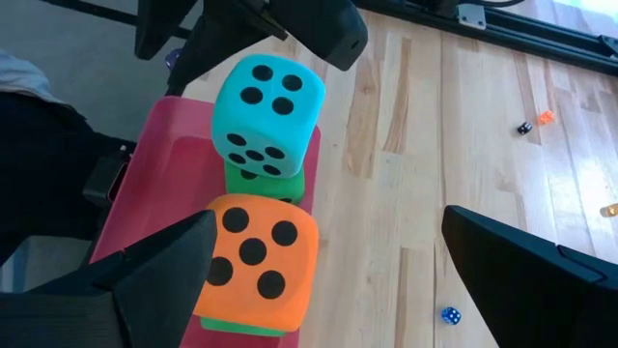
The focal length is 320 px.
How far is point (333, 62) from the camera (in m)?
0.16
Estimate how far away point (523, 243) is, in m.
0.08
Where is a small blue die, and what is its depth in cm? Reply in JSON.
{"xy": [451, 315], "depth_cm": 34.7}
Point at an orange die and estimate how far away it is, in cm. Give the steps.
Position in the image: (256, 290)
Edge pixels: (249, 325), (267, 198)
Size in pixels = sqrt((267 - 249)^2 + (325 - 198)^2) = 128 px
Physical size ≈ 7.7 cm
Distance from the camera = focal length * physical size / size in pixels = 320 * 7.7 / 128 = 19.2 cm
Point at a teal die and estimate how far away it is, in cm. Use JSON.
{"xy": [271, 95], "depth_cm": 24.8}
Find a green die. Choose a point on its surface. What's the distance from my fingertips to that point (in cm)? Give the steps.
Where the fingertips would meet: pixel (337, 226), depth ≈ 10.9 cm
Green die: pixel (243, 183), depth ≈ 30.1 cm
Ahead = object depth - fingertip depth = 30.1 - 10.9 = 19.2 cm
Right of the fingertips ≈ -7.1 cm
Down from the fingertips ≈ -0.9 cm
Straight-line distance = sqrt(ahead^2 + right^2 + down^2) = sqrt(19.2^2 + (-7.1)^2 + (-0.9)^2) = 20.5 cm
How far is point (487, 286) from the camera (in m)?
0.09
